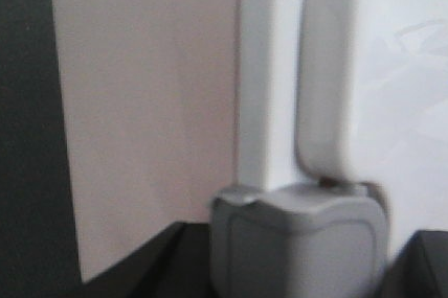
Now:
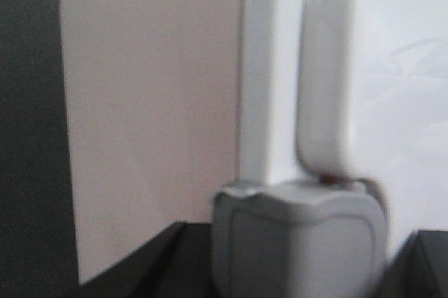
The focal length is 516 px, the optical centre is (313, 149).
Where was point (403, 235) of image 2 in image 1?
[404, 236]
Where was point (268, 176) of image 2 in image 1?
[266, 182]
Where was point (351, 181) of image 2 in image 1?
[352, 184]
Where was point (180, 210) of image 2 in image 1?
[180, 209]
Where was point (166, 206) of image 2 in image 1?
[163, 203]
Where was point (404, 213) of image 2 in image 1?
[405, 213]
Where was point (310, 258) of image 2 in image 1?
[310, 265]
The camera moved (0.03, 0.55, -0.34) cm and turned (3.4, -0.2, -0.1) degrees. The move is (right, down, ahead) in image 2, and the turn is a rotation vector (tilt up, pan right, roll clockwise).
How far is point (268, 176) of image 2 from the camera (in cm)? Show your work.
In image 1: (266, 182)
Lens distortion: small
Corrected for the turn = (266, 182) rotated by (-3.4, 0.2, 0.1) degrees = (267, 213)
Disparity in y = 213 - 176 = 37 px
Pixels from centre = 213 - 149 = 64 px
Depth = (focal length * move down - pixels from centre * move ahead) / disparity = (516 * 0.55 - 64 * (-0.34)) / 37 = (283.8 - (-21.76)) / 37 = 305.56 / 37 = 8.3 cm
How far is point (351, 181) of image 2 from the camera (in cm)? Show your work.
In image 1: (352, 184)
Lens distortion: small
Corrected for the turn = (352, 184) rotated by (-3.4, 0.2, 0.1) degrees = (354, 215)
Disparity in y = 215 - 181 = 34 px
Pixels from centre = 215 - 149 = 66 px
Depth = (focal length * move down - pixels from centre * move ahead) / disparity = (516 * 0.55 - 66 * (-0.34)) / 34 = (283.8 - (-22.44)) / 34 = 306.24 / 34 = 9.0 cm
